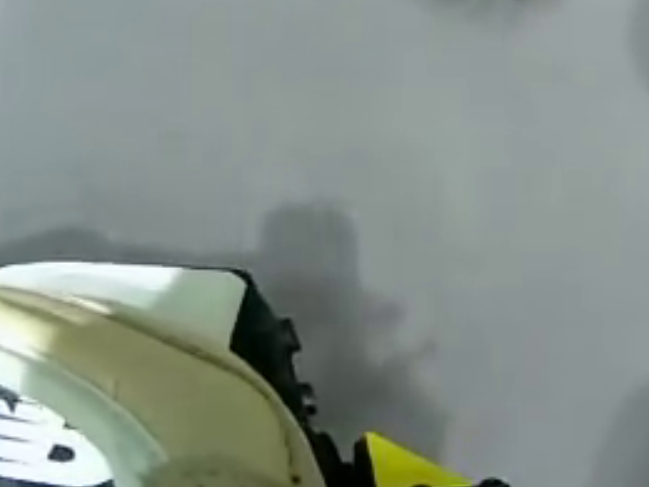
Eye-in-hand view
The distance between the lens and the spot at (500, 203) is 429 millimeters.
The actual distance between the spot at (163, 118) and the spot at (353, 248) is close to 181 millimeters.
The spot at (500, 203) and the spot at (505, 355) are 130 millimeters apart.
The z-distance from the camera to the spot at (430, 151) is 422 millimeters.
